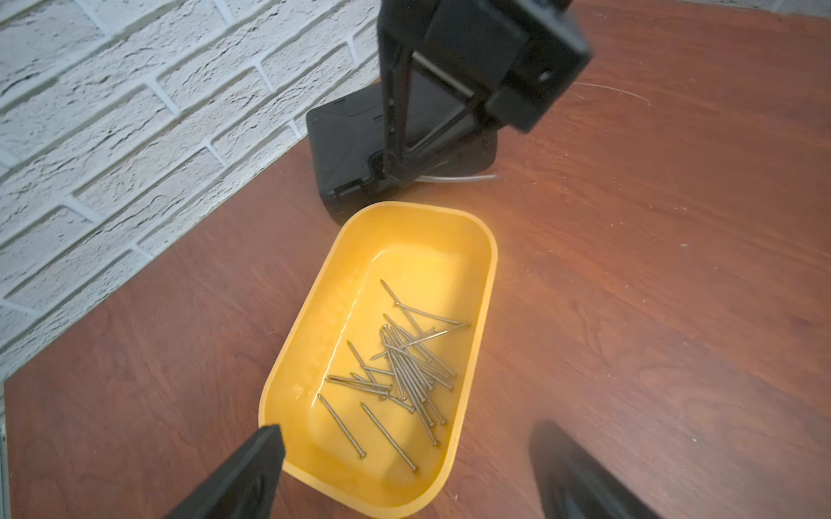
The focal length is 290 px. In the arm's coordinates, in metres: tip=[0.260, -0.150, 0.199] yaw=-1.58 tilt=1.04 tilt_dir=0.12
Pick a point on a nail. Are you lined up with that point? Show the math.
Nail: pixel (362, 453)
Where the gripper would land if lowered vertically: (448, 447)
Gap right in the picture ~ -0.085 m
Gap up in the picture ~ -0.002 m
Picture right, in the arm's axes = (cos(yaw), sin(yaw)) = (cos(-1.58), sin(-1.58)) = (-0.009, -1.000)
Picture up, in the arm's axes = (-sin(yaw), cos(yaw)) = (1.000, -0.009)
Move = gap right * picture right + gap up * picture up = -0.085 * (-0.009, -1.000) + (-0.002) * (1.000, -0.009) = (-0.001, 0.085) m
Target = tip + move = (0.260, -0.150) + (-0.001, 0.085) = (0.259, -0.065) m
Distance to move = sqrt((-0.001)**2 + 0.085**2) = 0.085 m
Lined up (within 0.02 m)? 0.085 >= 0.02, so no
